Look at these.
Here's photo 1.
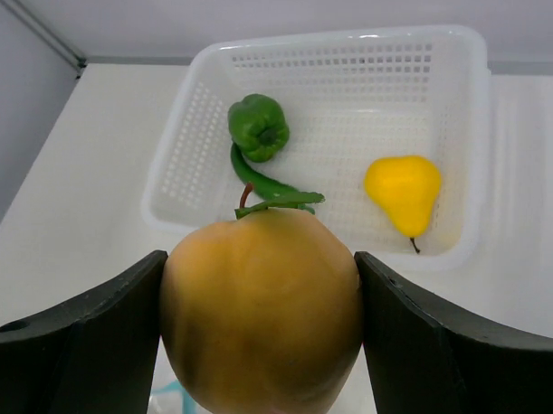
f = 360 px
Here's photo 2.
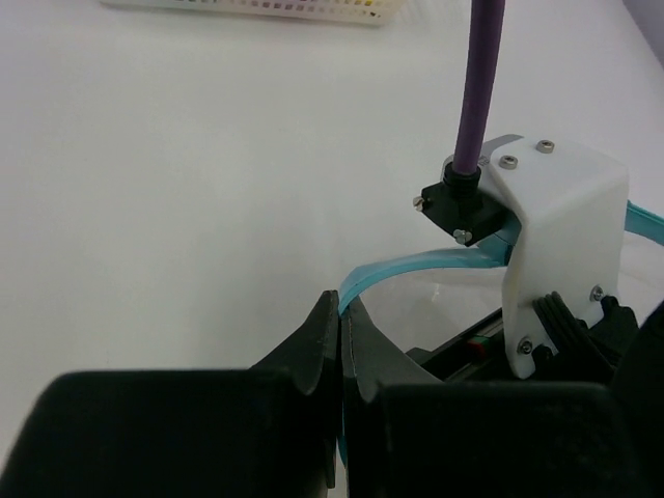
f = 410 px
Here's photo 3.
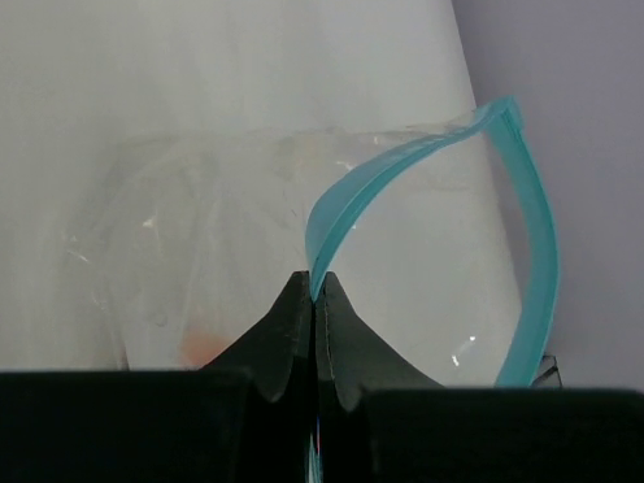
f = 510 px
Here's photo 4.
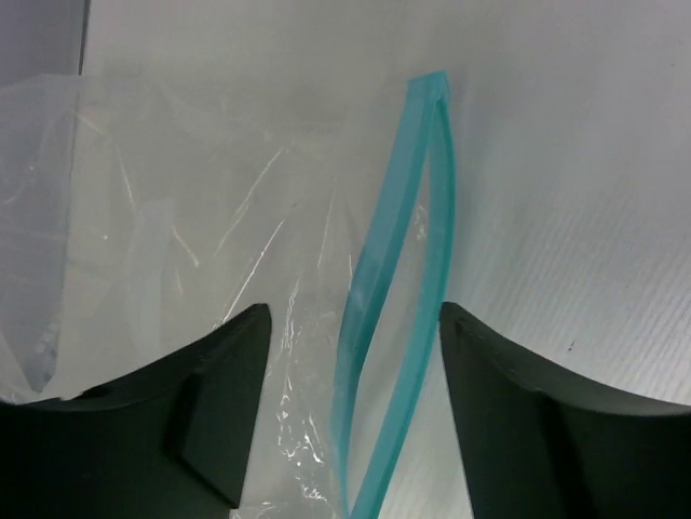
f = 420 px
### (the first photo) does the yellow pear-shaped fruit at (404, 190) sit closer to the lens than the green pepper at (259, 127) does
yes

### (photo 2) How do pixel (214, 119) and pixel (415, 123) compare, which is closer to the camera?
pixel (214, 119)

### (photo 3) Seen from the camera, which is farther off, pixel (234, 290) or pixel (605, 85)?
pixel (605, 85)

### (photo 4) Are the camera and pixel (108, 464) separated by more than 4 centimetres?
yes

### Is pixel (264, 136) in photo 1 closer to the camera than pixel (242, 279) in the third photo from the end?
no

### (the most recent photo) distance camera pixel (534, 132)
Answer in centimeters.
around 19.6 centimetres

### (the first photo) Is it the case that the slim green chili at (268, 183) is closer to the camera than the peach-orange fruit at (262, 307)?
no

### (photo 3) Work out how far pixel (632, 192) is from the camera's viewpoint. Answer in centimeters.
around 58.8 centimetres

